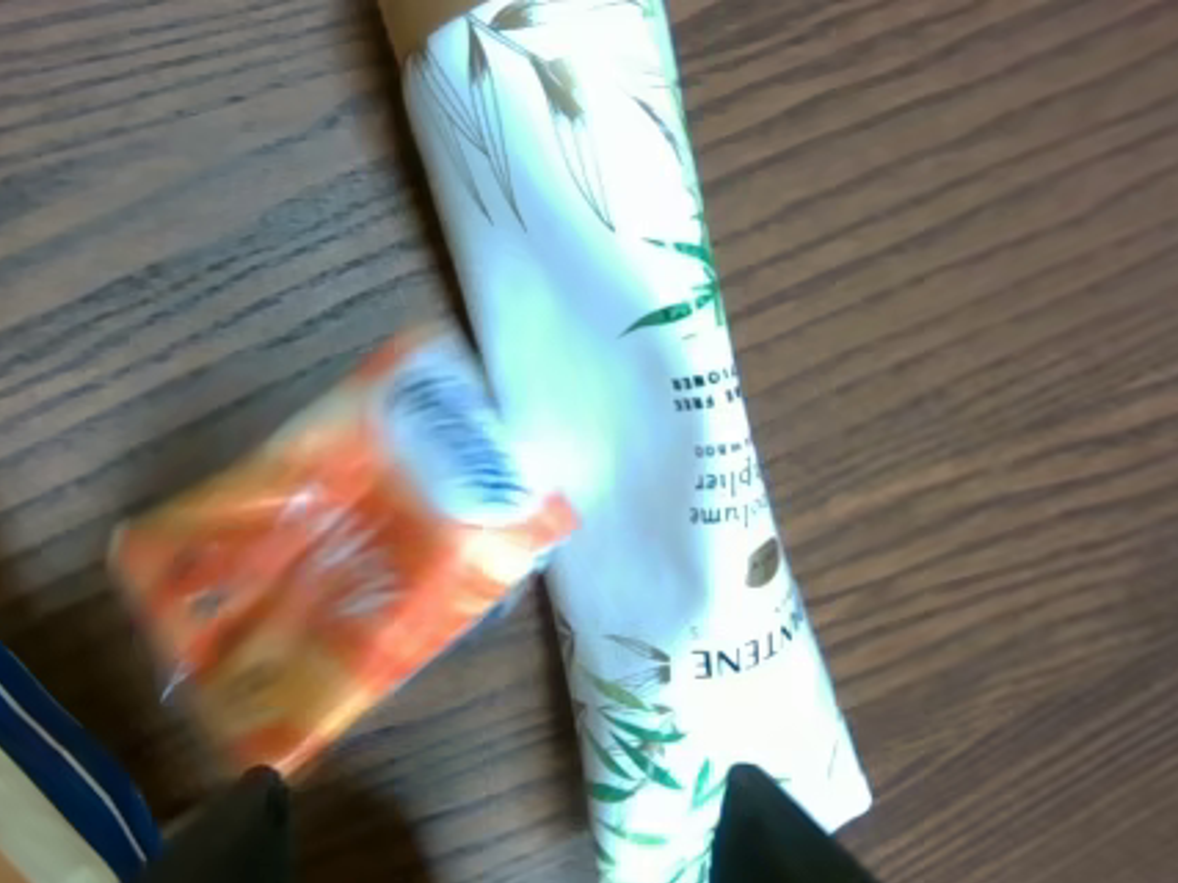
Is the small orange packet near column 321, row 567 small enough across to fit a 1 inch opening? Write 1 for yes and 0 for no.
0
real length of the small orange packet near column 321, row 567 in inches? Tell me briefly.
Maybe 2.9 inches.
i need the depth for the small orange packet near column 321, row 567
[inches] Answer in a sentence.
The depth is 6.3 inches.
